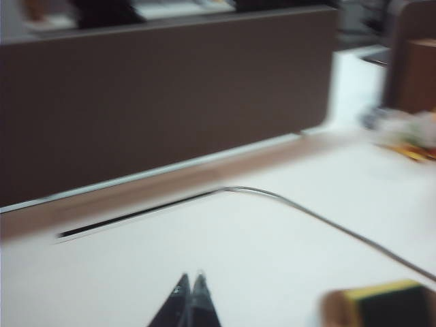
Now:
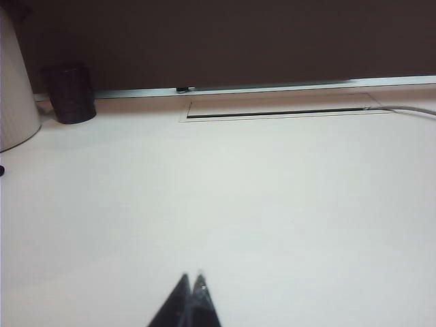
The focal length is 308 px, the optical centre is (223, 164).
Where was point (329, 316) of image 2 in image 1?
out of view
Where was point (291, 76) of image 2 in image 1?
[150, 166]
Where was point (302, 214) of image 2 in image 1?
out of view
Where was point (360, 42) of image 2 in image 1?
[200, 133]
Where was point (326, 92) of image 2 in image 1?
[183, 174]
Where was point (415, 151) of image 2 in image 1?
[248, 236]
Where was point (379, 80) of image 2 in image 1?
[221, 154]
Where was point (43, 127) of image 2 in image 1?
out of view
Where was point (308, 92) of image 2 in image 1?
[167, 176]
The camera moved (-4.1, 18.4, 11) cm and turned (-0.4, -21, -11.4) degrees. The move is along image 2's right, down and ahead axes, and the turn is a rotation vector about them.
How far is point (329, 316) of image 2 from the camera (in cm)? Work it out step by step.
Match in image 1: out of view, so can't triangulate
Estimated depth ≈ 24.1 cm
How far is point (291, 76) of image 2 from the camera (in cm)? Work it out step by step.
Match in image 1: (150, 166)
Lens distortion: small
With the camera's turn undone = (150, 166) rotated by (0.4, 21, 11.4) degrees = (265, 161)
Parallax in y = 161 - 76 = 85 px
Pixels from centre = 161 - 164 = -3 px
Depth = (focal length × move down - pixels from centre × move ahead) / parallax = (308 × 18.4 - (-3) × 11) / 85 = (5667.2 - (-33)) / 85 = 5700.2 / 85 = 67.1 cm
